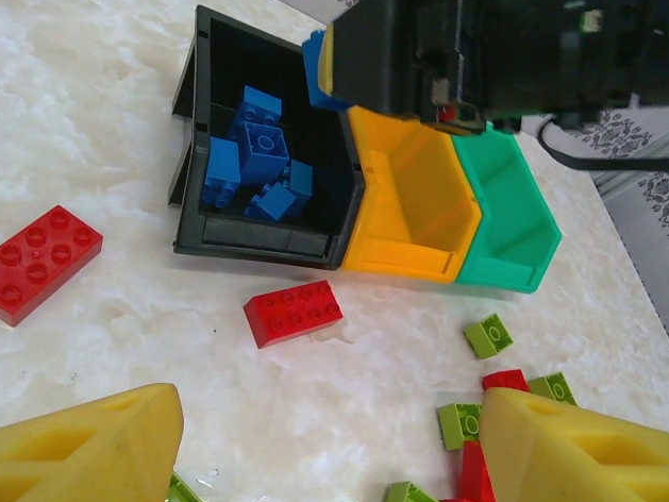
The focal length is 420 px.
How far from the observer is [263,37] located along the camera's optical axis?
326mm

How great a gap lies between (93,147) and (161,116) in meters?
0.065

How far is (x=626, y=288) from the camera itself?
24.91 inches

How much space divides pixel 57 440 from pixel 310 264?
0.236 meters

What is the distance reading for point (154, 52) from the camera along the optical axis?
36.8 cm

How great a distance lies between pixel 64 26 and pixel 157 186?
0.163 m

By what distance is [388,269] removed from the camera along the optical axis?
0.338 m

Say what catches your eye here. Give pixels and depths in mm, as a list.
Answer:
- red brick [295, 313]: 288 mm

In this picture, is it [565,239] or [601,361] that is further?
[565,239]

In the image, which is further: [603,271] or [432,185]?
[603,271]

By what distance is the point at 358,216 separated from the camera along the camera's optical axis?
0.304 meters

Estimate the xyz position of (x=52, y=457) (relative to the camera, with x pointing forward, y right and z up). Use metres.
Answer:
(0.071, -0.049, -0.036)

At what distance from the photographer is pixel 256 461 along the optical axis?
24.6 cm

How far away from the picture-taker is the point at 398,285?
383 millimetres

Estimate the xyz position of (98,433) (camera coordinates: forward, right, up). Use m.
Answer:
(0.068, -0.039, -0.030)

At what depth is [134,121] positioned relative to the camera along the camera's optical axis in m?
0.321

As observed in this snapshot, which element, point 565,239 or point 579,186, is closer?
point 565,239

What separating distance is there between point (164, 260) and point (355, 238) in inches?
5.29
